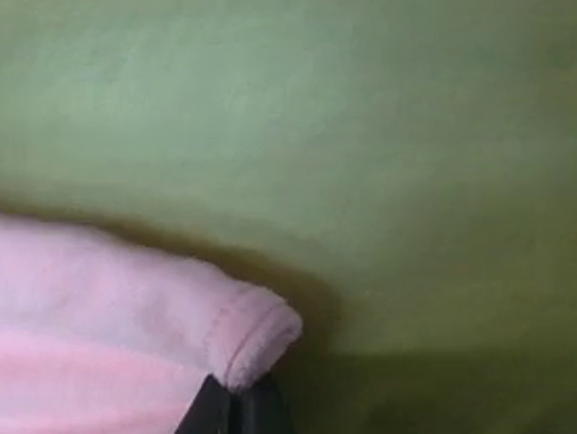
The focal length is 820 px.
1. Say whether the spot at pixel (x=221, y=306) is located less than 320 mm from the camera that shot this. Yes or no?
yes
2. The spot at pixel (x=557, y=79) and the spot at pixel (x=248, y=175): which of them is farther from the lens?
the spot at pixel (x=248, y=175)
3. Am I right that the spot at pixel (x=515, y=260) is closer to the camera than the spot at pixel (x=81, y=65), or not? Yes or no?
yes
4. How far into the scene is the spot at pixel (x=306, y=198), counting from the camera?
about 145 mm
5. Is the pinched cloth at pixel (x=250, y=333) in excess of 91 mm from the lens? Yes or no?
yes
